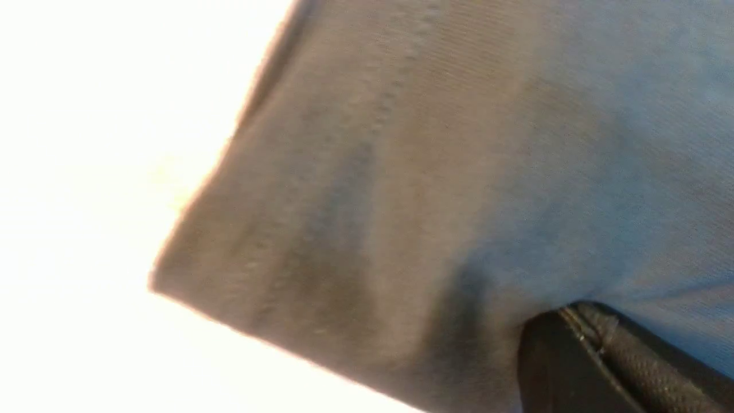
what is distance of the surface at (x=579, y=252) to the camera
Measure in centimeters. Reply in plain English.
The range from the camera to the surface at (x=579, y=252) is 11.6 cm.
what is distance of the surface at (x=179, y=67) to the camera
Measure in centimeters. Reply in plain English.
The range from the camera to the surface at (x=179, y=67) is 11.2 cm.
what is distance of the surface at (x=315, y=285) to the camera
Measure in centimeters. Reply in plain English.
The range from the camera to the surface at (x=315, y=285) is 12.1 cm.
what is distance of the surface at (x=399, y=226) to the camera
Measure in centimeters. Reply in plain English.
The range from the camera to the surface at (x=399, y=226) is 11.7 cm.
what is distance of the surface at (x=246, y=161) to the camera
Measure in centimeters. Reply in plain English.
The range from the camera to the surface at (x=246, y=161) is 11.6 cm.
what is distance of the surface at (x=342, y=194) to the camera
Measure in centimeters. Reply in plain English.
The range from the camera to the surface at (x=342, y=194) is 11.7 cm.
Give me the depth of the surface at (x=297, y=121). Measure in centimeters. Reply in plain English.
Along the camera's viewing axis, the surface at (x=297, y=121) is 11.4 cm out.
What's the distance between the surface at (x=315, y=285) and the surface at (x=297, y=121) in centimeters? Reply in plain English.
Measured in 3D, the distance from the surface at (x=315, y=285) to the surface at (x=297, y=121) is 3.8 cm.
